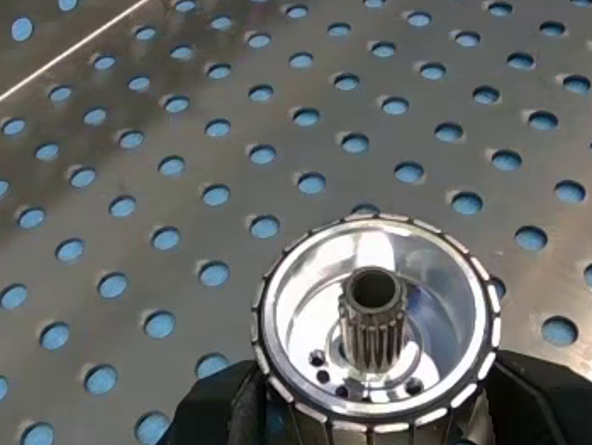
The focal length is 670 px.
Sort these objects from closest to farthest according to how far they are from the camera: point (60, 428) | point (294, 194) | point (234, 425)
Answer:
point (234, 425)
point (60, 428)
point (294, 194)

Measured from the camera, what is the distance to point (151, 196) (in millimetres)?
156

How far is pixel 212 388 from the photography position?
0.101m

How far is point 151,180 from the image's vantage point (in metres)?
0.160

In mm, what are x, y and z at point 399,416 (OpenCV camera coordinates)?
(14, 27, 91)

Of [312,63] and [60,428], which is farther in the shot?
[312,63]

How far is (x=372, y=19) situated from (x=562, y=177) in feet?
0.241

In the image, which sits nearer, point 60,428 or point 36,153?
point 60,428

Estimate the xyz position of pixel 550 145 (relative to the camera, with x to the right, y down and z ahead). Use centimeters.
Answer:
(5.9, -1.8, 15.6)

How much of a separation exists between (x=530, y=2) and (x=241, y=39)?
0.081 meters

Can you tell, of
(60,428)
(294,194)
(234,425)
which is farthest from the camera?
(294,194)

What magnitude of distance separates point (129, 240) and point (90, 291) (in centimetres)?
1.5

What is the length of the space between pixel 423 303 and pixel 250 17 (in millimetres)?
117

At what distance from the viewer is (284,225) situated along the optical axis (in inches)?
5.80

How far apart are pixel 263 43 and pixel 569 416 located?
0.459ft

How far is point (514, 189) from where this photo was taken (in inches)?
5.84

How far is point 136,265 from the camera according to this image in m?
0.143

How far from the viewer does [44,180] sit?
0.536ft

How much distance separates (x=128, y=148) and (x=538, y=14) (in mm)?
116

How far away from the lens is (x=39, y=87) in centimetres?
18.7

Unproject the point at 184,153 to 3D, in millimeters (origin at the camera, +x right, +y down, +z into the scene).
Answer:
(-27, -16, 165)

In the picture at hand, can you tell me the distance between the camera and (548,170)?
0.495 feet
